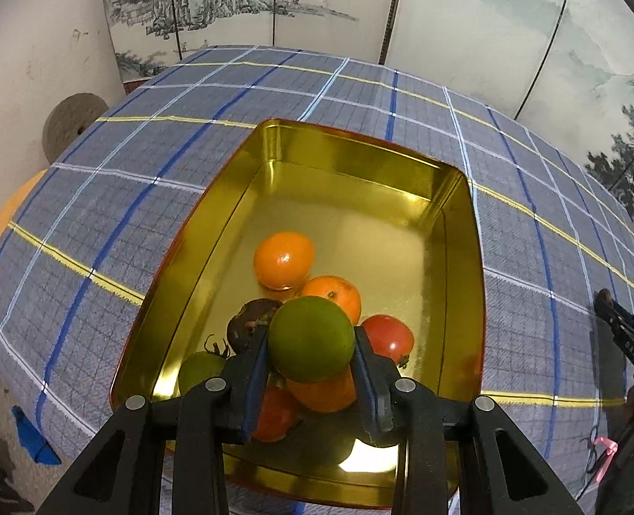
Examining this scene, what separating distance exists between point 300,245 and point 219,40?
4.065 feet

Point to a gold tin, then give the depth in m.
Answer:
[352,158], 0.220 m

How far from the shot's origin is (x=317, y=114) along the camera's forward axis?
30.2cm

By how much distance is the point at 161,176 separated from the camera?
22.7 centimetres

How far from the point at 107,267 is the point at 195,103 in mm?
259

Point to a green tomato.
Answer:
(200, 370)

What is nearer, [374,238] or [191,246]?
[191,246]

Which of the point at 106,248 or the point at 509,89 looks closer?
the point at 106,248

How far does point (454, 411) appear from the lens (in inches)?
2.62

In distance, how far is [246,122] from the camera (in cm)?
28.1

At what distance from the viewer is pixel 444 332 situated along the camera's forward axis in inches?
6.82

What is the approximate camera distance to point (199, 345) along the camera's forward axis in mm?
152

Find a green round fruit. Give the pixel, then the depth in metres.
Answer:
(311, 339), 0.095 metres

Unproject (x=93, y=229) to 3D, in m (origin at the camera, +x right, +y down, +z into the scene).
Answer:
(-0.206, -0.027, 0.188)

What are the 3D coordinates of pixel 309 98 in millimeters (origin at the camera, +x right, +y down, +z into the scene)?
(-9, -215, 323)

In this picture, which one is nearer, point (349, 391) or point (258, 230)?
point (349, 391)

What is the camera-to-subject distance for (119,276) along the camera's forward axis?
170 millimetres

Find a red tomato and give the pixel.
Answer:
(390, 337)

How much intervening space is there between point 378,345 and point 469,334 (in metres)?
0.06

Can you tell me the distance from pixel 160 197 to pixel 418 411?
0.25 metres

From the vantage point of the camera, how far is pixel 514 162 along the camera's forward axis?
1.047ft

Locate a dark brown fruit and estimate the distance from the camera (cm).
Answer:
(246, 319), 14.0 cm
